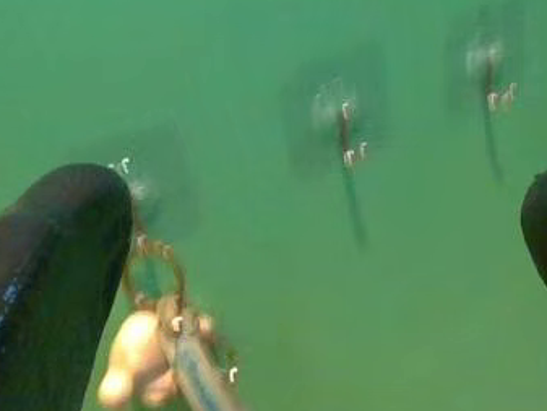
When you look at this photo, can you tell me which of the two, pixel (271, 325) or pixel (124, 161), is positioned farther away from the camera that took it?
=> pixel (271, 325)
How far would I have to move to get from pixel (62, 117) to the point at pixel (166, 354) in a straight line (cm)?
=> approximately 10.5 centimeters
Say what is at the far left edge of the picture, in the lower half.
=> It is a dark, rounded gripper finger.
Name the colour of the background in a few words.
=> Plain, slightly murky green
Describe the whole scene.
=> Against a plain green background, two dark, faint square patches with thin reddish-brown and dark stems stand at the centre and upper right, each with small pale hook-like bits, and a third faint patch is at the left. At the lower left, a blurry brownish loop and a pale, rounded cluster sit beside a greyish rod. Dark rounded gripper fingers show at the left and right edges.
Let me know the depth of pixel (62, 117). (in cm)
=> approximately 24.4 centimeters
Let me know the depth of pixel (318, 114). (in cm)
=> approximately 29.5 centimeters
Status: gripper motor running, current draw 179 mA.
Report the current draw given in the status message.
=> 179 mA
